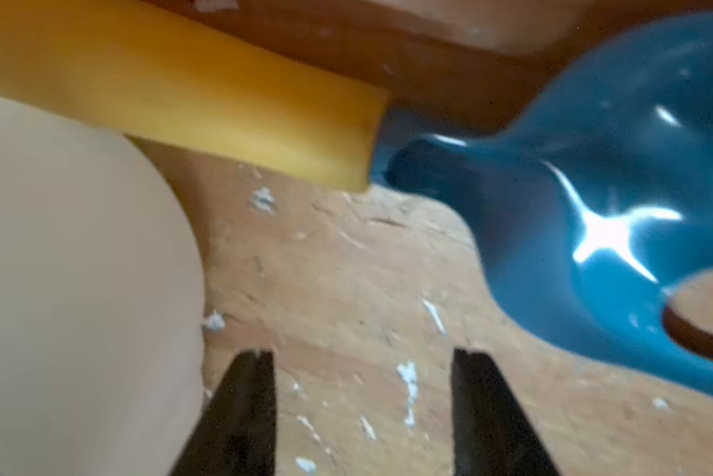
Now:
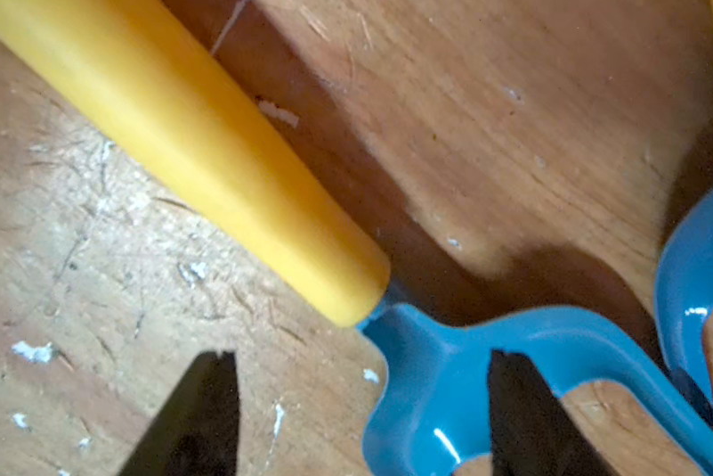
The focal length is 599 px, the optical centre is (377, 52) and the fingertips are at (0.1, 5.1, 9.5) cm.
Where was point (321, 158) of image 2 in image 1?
[279, 24]
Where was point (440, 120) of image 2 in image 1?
out of view
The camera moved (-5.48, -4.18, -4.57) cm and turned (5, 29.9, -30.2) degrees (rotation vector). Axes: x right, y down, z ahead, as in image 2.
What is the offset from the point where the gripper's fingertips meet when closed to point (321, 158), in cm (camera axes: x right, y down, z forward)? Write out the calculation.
Same point in image 1: (279, 24)
Lens distortion: small
Without the rotation = (279, 24) rotated by (-5, -29.9, 30.2) degrees = (-68, -78)
Parallax in x = -68 - 321 = -389 px
Pixels from centre = -68 - 377 = -445 px
Depth = (focal length × move right - pixels from centre × move ahead) / parallax = (599 × (-5.48) - (-445) × (-4.57)) / (-389) = (-3282.52 - 2033.65) / (-389) = -5316.17 / (-389) = 13.7 cm
Right of the camera = (x - centre x) × depth / focal length = (321 - 377) × 13.7 / 599 = -1.3 cm
Down from the camera = (y - centre y) × depth / focal length = (158 - 52) × 13.7 / 599 = 2.4 cm
From the fingertips = (right, down, depth) - fingertips = (-1.3, 2.4, 13.7) - (0.1, 5.1, 9.5) = (-1.4, -2.7, 4.2) cm
Between the fingers? no
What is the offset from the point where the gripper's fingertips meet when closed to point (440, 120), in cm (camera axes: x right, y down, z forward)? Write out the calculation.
Same point in image 1: out of view, so can't triangulate
Depth ≈ 13.5 cm
Right of the camera = (x - centre x) × depth / focal length = (440 - 377) × 13.5 / 599 = 1.4 cm
Down from the camera = (y - centre y) × depth / focal length = (120 - 52) × 13.5 / 599 = 1.5 cm
From the fingertips = (right, down, depth) - fingertips = (1.4, 1.5, 13.5) - (0.1, 5.1, 9.5) = (1.3, -3.6, 4.0) cm
Between the fingers? no
